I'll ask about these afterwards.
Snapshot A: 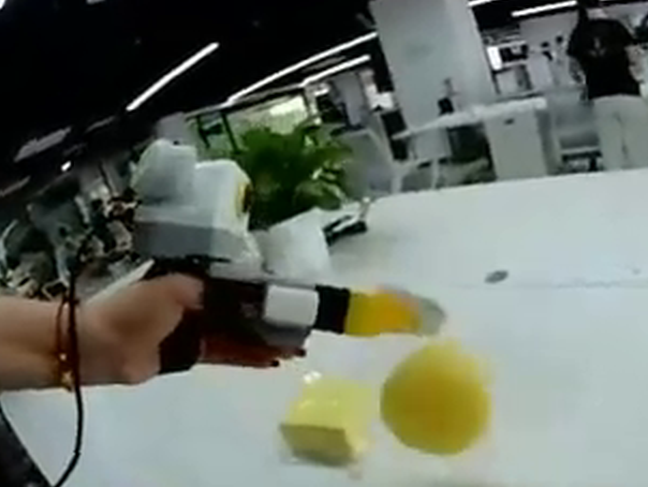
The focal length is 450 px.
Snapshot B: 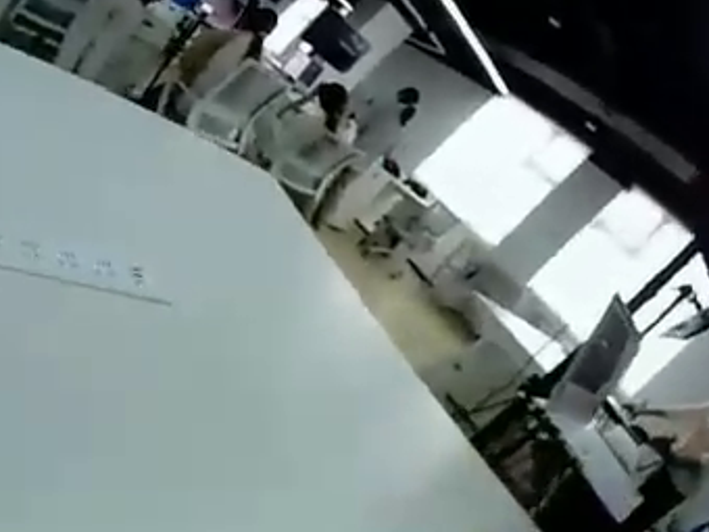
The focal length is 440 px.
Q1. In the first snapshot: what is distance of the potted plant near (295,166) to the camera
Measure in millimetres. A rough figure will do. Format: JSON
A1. {"value_mm": 892}

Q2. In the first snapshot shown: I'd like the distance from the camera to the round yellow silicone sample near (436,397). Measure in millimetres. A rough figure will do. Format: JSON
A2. {"value_mm": 265}

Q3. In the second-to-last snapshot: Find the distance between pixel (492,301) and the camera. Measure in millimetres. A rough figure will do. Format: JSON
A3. {"value_mm": 586}

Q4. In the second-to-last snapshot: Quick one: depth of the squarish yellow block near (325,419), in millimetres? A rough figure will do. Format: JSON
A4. {"value_mm": 404}

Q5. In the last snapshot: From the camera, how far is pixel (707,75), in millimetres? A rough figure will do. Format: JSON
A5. {"value_mm": 2167}

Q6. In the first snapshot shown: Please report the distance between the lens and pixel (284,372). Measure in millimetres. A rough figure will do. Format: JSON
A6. {"value_mm": 605}

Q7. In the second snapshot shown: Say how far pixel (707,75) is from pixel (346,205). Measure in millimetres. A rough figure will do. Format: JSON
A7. {"value_mm": 3401}

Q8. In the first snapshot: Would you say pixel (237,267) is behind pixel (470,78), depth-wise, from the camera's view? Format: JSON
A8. {"value": false}

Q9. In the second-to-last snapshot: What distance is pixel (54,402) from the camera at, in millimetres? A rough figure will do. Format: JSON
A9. {"value_mm": 810}

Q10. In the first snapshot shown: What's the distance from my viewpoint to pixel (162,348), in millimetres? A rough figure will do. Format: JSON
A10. {"value_mm": 279}

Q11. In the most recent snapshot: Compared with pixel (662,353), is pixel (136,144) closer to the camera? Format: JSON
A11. {"value": true}

